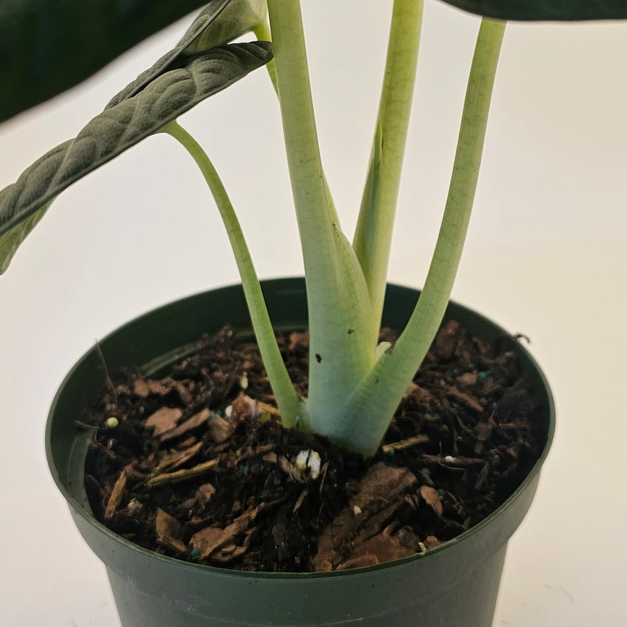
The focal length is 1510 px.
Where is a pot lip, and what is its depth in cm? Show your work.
Location: (299, 573)
Edge pixels: (64, 494), (541, 464)
Apparent size = √((541 - 64)² + (494 - 464)²) = 478 px
Physical size ≈ 13.9 cm
Distance from the camera = focal length · physical size / apparent size = 1510 · 13.9 / 478 = 43.9 cm
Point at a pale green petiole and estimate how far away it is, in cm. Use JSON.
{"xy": [320, 225], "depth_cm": 42.7}
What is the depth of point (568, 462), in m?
0.635
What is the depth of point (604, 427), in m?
0.656
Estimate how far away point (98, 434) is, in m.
0.506
